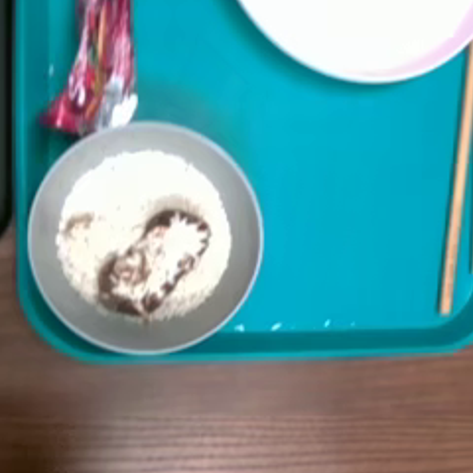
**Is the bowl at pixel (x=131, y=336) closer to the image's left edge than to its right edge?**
yes

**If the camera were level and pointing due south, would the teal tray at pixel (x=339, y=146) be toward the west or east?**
west

